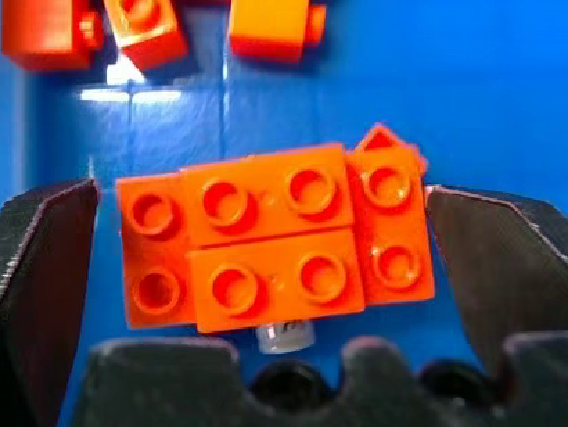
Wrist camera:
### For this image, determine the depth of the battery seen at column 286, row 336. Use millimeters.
126 mm.

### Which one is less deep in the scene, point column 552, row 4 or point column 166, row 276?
Point column 166, row 276.

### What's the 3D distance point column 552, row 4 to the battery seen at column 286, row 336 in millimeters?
112 mm.

